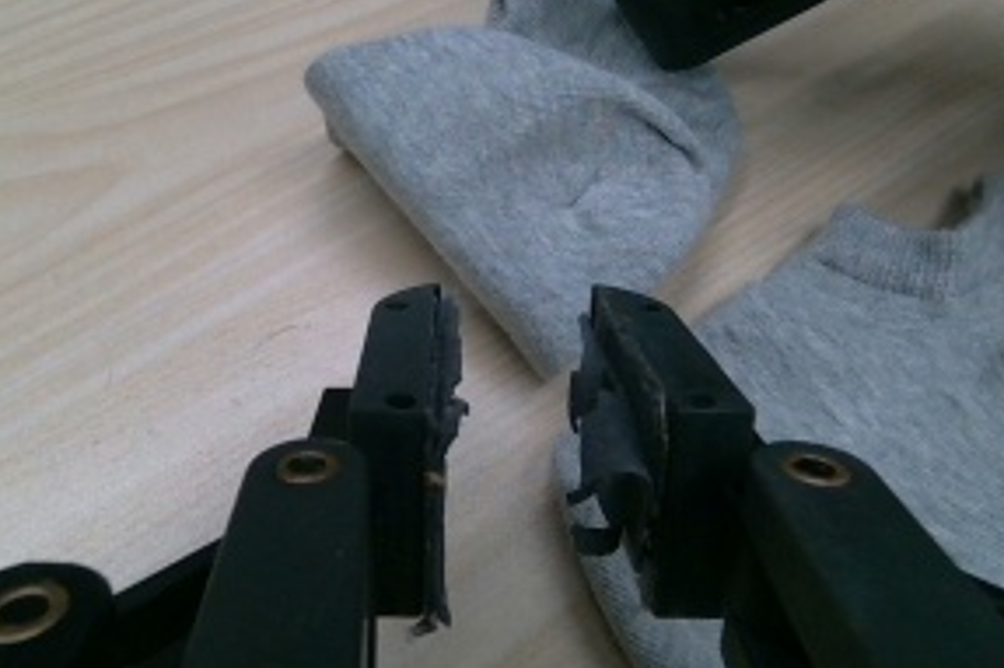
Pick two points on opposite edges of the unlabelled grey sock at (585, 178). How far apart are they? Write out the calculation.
Actual size ≈ 6.5 cm
Edge pixels: (454, 28), (666, 270)
Apparent size = sqrt((666 - 454)^2 + (270 - 28)^2) = 322 px
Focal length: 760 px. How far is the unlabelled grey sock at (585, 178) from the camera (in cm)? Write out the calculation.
Depth = focal length * actual size / apparent size = 760 * 6.5 / 322 = 15.3 cm
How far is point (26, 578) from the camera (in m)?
0.06
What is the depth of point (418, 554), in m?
0.07
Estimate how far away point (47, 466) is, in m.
0.13
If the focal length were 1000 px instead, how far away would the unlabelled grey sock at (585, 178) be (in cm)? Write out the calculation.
Depth = focal length * actual size / apparent size = 1000 * 6.5 / 322 = 20.2 cm
